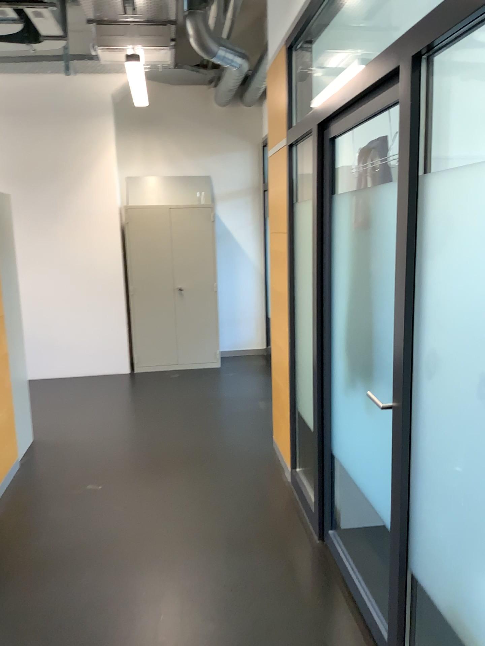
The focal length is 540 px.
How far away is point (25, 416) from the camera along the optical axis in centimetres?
390

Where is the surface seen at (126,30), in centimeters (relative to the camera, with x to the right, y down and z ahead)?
(-95, -235, 443)

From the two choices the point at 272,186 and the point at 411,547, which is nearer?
the point at 411,547

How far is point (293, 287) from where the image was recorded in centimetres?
319

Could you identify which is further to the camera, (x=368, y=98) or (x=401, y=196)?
(x=368, y=98)

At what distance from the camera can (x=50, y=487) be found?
11.2 feet

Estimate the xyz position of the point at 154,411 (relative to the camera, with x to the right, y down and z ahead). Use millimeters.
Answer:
(-787, 861, 4855)

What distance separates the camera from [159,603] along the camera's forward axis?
2.33 m

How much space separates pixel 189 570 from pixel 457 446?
1.66 metres

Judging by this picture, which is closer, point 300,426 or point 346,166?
point 346,166

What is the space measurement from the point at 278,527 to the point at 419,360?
1.71m

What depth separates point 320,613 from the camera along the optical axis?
224 centimetres

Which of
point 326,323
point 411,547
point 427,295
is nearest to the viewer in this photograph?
point 427,295

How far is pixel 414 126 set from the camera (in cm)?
153

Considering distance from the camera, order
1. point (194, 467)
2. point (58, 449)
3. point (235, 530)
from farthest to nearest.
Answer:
1. point (58, 449)
2. point (194, 467)
3. point (235, 530)

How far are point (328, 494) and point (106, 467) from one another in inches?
66.6

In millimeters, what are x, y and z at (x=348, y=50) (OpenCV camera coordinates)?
(696, -1725, 3498)

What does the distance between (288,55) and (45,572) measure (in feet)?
9.68

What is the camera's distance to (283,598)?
2338mm

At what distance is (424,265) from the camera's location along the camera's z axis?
1.55m

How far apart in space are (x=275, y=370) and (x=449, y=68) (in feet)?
7.64

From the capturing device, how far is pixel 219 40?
14.7ft

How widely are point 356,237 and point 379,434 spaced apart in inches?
31.0
